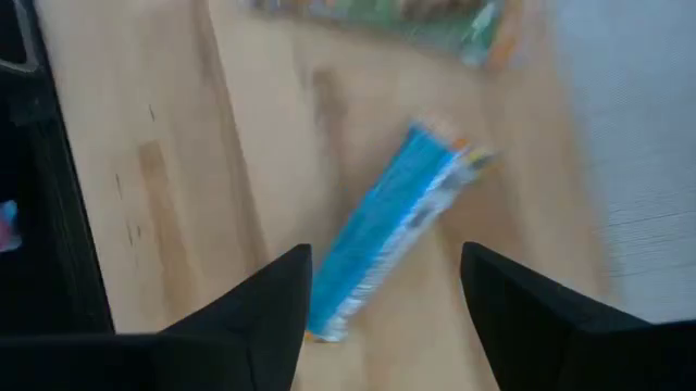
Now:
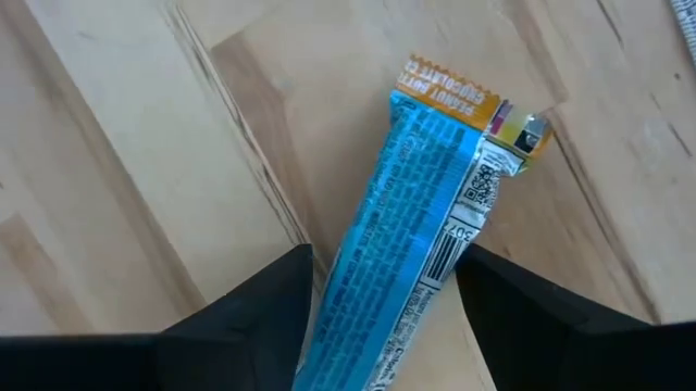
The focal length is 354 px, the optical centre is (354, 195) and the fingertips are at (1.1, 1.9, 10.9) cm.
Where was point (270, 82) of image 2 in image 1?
[342, 95]
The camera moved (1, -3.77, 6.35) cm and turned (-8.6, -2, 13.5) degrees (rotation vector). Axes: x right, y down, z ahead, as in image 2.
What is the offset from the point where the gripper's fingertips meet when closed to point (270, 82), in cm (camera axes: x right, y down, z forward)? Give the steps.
Same point in image 1: (342, 95)
Lens distortion: small
Corrected for the turn = (342, 95) rotated by (8.6, 2, -13.5) degrees = (323, 40)
Shift in x = 323 - 270 = 53 px
Pixels from centre = 323 - 354 = -31 px
Depth = (focal length · move right - pixels from centre · move ahead) / shift = (354 · 1 - (-31) · 6.35) / 53 = (354 - (-196.85)) / 53 = 550.85 / 53 = 10.4 cm
Right of the camera = (x - centre x) · depth / focal length = (270 - 354) · 10.4 / 354 = -2.5 cm
Down from the camera = (y - centre y) · depth / focal length = (82 - 195) · 10.4 / 354 = -3.3 cm
From the fingertips = (right, down, depth) - fingertips = (-2.5, -3.3, 10.4) - (1.1, 1.9, 10.9) = (-3.6, -5.2, -0.5) cm
Would closing now pinch that exact spot? no
